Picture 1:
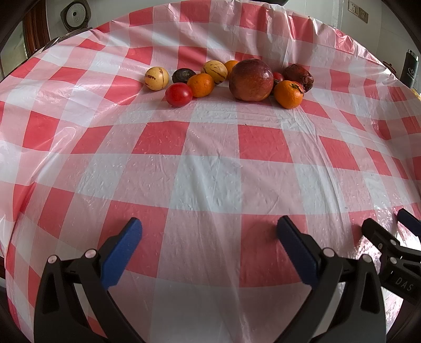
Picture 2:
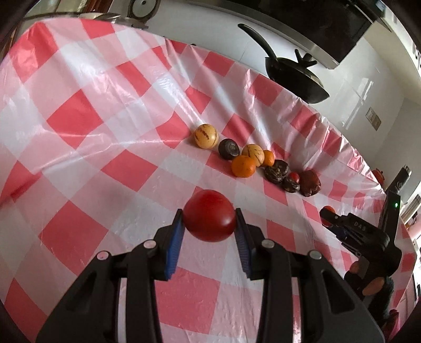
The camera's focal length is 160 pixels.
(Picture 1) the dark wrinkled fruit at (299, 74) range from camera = 0.221 meters.
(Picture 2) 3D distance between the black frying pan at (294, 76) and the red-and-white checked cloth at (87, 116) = 0.573 meters.
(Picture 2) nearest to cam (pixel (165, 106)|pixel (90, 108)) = Pixel (90, 108).
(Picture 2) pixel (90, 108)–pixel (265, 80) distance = 0.304 meters.
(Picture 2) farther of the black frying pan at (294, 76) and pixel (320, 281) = The black frying pan at (294, 76).
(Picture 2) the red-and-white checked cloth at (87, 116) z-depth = 0.137 meters.
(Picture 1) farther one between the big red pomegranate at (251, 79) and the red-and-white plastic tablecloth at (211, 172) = The big red pomegranate.
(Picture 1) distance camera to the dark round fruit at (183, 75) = 0.235 meters.
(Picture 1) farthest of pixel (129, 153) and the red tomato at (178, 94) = The red tomato at (178, 94).
